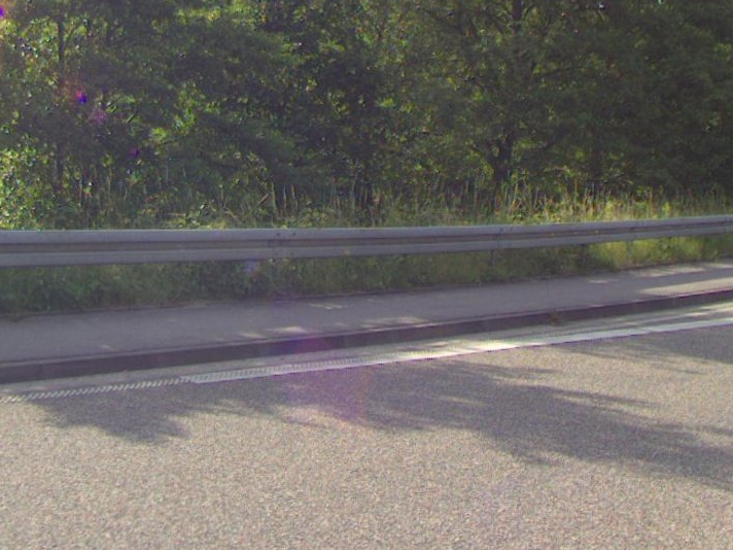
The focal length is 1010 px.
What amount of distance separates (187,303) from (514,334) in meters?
3.06

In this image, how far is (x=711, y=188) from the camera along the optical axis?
83.9ft

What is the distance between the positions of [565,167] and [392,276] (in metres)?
16.7

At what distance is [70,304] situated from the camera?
8868 millimetres

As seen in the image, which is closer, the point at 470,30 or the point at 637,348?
the point at 637,348

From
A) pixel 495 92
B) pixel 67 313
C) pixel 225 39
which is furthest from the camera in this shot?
pixel 495 92

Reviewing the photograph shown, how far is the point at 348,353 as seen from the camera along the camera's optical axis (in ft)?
28.1

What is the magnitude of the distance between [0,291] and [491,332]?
4578mm

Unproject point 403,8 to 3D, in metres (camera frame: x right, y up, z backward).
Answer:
(1.00, 7.33, -29.24)

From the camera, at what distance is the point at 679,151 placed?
92.5ft

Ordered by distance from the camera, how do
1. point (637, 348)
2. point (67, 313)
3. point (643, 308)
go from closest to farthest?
1. point (67, 313)
2. point (637, 348)
3. point (643, 308)

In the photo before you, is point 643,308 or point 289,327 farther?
point 643,308

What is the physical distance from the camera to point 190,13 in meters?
16.8

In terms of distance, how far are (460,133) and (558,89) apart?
14.0 feet

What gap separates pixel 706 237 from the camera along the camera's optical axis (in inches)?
781

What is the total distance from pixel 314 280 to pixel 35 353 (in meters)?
4.32

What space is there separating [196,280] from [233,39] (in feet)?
21.6

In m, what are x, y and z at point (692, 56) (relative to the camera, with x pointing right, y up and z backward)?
(7.86, 5.24, -26.62)

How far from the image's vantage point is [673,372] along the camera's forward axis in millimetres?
8509

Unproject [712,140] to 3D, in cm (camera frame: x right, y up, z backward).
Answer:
(818, 318, -2634)

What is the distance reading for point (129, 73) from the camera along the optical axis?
1302 cm

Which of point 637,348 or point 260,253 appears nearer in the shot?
point 637,348

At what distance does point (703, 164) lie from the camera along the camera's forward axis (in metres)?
30.1
